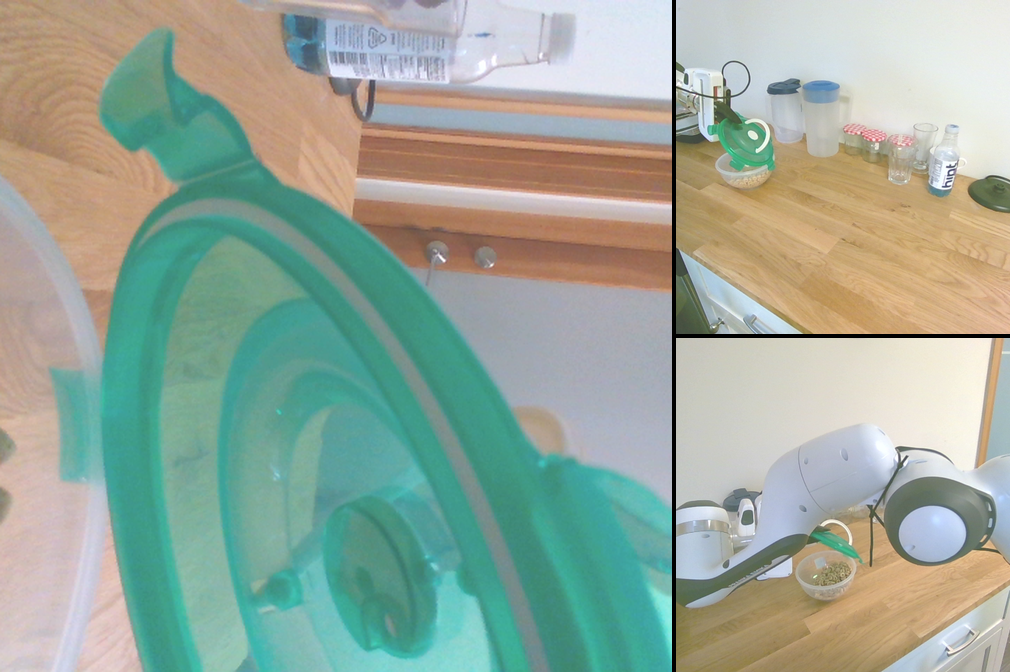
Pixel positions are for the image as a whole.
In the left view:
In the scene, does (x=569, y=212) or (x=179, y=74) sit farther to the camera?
(x=569, y=212)

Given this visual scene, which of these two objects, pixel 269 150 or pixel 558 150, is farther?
pixel 558 150

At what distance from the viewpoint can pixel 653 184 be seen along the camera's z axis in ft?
6.97

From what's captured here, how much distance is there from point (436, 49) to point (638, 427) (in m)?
1.92

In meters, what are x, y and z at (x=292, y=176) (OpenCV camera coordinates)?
(-0.037, -0.133, 0.711)

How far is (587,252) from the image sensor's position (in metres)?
2.41

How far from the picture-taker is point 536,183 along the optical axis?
217.9 centimetres

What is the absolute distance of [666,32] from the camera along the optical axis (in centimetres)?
138.5

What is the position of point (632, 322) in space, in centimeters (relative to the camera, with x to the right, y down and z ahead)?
(82.1, -3.7, 234.9)

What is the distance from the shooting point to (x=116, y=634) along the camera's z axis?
1.553ft

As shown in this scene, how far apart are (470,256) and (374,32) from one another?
192.9 centimetres

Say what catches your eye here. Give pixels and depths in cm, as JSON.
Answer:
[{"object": "wooden counter", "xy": [29, 83], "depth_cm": 33.7}]

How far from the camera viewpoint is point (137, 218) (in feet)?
1.43

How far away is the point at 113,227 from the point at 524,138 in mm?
1814

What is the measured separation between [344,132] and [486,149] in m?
1.42

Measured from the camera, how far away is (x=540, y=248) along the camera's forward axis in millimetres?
2450

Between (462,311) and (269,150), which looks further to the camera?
(462,311)

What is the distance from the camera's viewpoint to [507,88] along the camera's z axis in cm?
165.0
